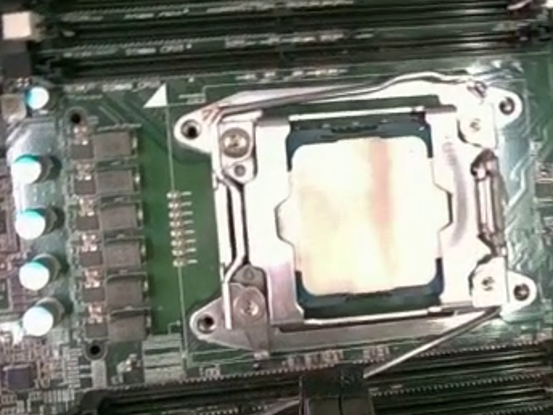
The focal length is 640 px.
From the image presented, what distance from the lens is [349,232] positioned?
0.18 m

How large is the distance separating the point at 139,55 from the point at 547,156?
0.12 metres

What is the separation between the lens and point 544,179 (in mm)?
191

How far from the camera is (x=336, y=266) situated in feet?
0.59

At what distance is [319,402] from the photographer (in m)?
0.14

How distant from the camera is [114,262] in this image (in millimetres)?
178

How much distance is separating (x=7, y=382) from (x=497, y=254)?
0.474 feet

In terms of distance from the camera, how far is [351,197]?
18.0 cm

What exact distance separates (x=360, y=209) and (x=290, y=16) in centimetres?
5.9

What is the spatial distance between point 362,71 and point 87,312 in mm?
105

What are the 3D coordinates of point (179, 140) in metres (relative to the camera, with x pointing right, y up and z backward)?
(-0.028, 0.019, -0.184)

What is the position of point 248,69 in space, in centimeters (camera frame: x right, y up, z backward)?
(-0.8, 4.0, -18.2)

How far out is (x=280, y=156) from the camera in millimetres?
179

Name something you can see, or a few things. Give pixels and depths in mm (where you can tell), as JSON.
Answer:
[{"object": "silver cover", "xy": [476, 200], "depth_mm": 184}, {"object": "chip", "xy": [364, 217], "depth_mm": 180}, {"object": "socket", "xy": [238, 242], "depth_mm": 182}, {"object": "thin wire lever", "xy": [428, 346]}]

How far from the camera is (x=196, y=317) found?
18.6 centimetres
